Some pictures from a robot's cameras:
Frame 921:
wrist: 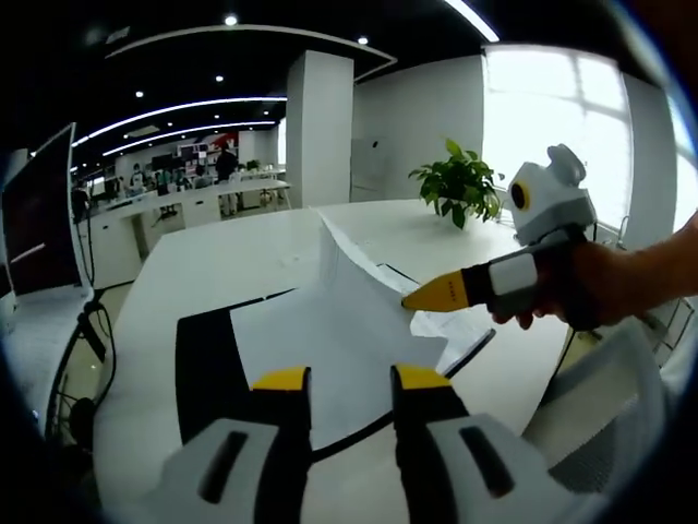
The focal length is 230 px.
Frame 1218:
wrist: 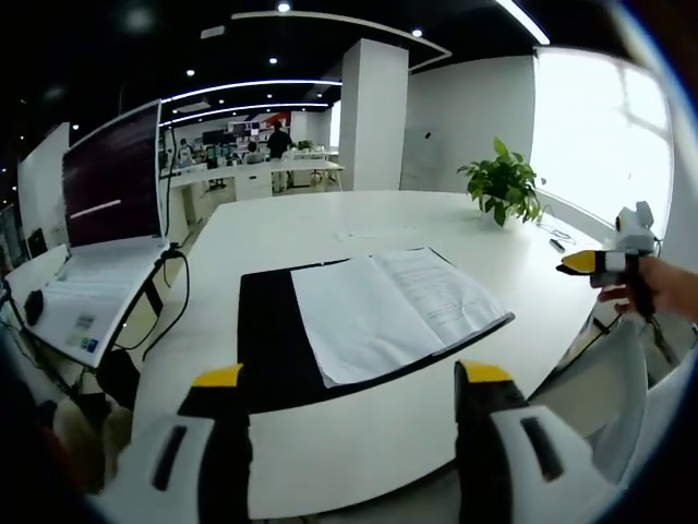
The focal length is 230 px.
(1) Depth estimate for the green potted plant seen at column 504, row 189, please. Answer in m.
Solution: The camera is separated from the green potted plant seen at column 504, row 189 by 0.76 metres.
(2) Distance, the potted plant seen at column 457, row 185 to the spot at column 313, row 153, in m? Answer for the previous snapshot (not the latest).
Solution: The potted plant seen at column 457, row 185 and the spot at column 313, row 153 sit about 2.34 metres from each other.
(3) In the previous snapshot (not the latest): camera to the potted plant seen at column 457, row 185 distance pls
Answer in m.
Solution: Judging by eye, the potted plant seen at column 457, row 185 is 0.81 metres from the camera.
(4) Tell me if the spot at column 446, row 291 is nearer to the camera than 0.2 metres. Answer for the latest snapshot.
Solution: No
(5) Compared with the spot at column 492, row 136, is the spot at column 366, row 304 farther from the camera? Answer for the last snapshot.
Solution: No
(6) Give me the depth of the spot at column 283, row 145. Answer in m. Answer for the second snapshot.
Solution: Along the camera's viewing axis, the spot at column 283, row 145 is 3.96 metres out.
